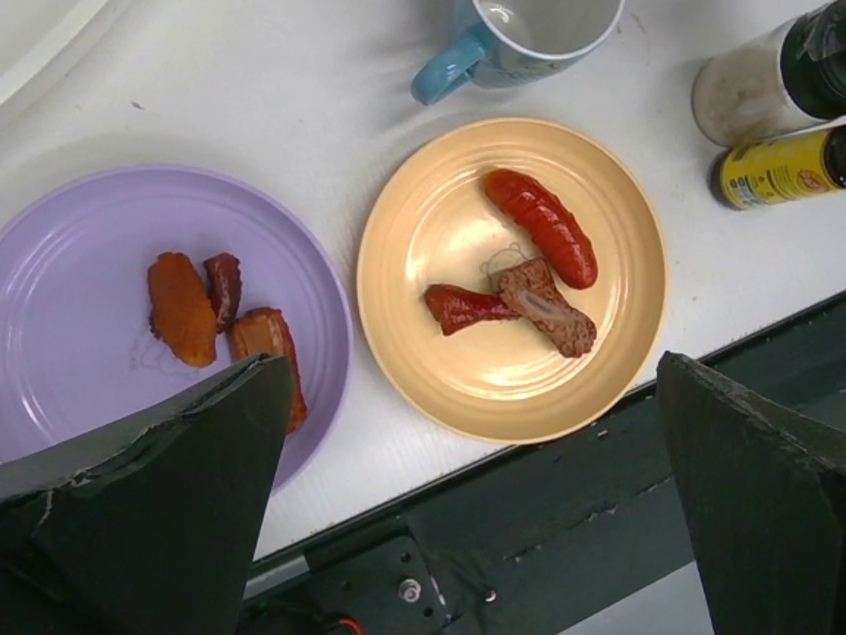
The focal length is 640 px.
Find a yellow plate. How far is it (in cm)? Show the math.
Position in the image: (488, 379)
Edges: (512, 119), (512, 442)
Size in the image = 442 - 119 = 323 px
Real size ~ 19.9 cm
Distance from the camera = focal length * real size / size in the image = 640 * 19.9 / 323 = 39.4 cm
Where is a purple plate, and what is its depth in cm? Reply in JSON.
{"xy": [65, 364], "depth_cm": 34.5}
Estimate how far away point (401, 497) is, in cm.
40.7
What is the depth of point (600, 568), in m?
0.439
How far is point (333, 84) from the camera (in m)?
0.382
